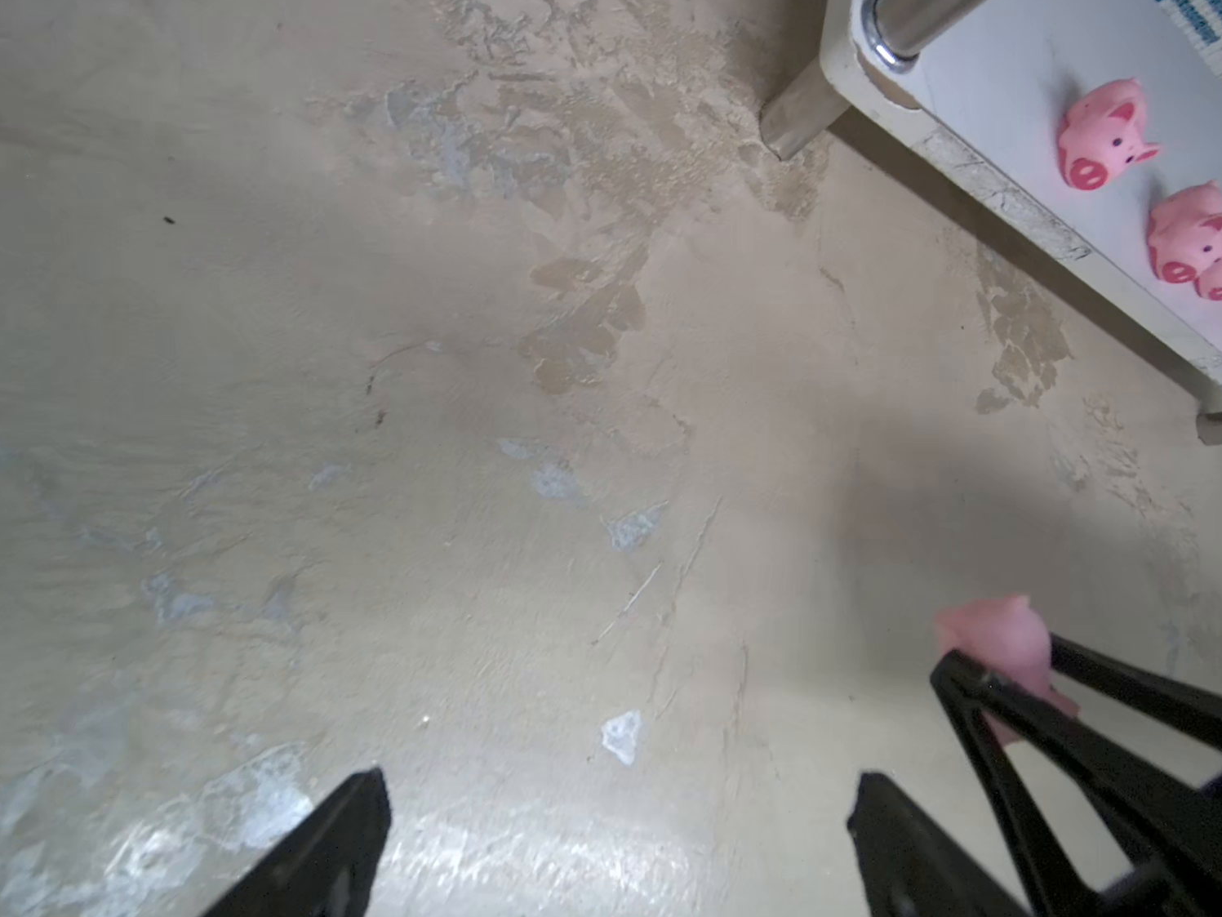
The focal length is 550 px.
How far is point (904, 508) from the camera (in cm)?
28.2
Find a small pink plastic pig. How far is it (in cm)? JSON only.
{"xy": [1105, 142], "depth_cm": 24.6}
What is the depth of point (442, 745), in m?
0.176
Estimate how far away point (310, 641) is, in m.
0.164
